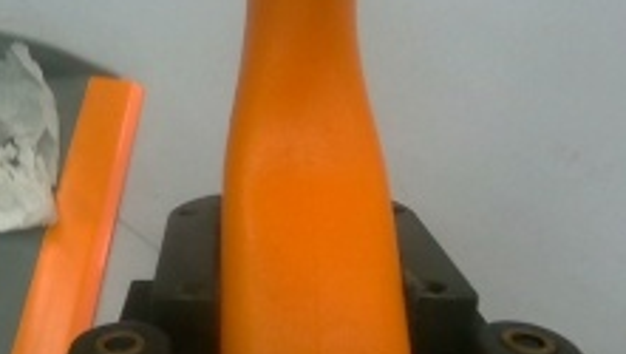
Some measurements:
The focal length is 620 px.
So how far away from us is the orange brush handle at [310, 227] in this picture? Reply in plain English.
Relative to the camera, the orange brush handle at [310, 227] sits at a depth of 0.080 m.

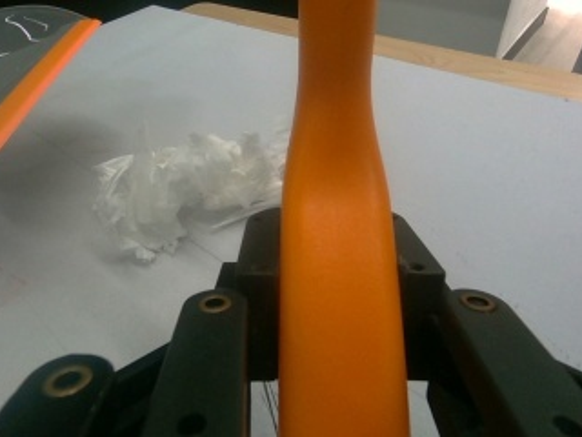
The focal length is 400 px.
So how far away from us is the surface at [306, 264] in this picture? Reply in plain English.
Relative to the camera, the surface at [306, 264] sits at a depth of 0.076 m.

